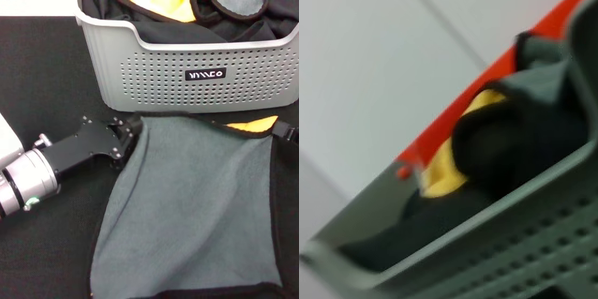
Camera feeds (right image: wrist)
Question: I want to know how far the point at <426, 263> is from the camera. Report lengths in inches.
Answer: About 11.1 in

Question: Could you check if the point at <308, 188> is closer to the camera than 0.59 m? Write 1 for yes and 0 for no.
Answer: 0

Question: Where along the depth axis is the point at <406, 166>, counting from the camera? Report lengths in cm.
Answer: About 46.5 cm

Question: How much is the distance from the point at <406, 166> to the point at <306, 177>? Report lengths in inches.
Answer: About 17.4 in

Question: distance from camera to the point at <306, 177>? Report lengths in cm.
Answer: About 88.0 cm

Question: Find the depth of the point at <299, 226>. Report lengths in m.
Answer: About 0.849 m

